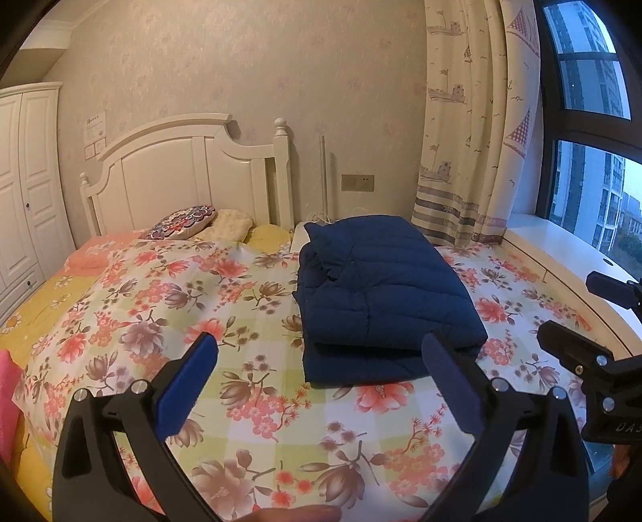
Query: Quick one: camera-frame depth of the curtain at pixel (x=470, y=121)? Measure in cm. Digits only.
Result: 71.6
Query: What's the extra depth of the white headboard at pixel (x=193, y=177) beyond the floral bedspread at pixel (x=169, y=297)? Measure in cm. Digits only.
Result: 76.8
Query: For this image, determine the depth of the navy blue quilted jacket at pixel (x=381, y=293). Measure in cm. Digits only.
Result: 29.8
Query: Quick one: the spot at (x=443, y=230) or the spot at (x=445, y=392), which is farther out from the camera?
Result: spot at (x=443, y=230)
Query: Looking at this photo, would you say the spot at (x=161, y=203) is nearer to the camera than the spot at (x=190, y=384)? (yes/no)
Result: no
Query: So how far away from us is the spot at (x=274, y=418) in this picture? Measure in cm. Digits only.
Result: 25.3
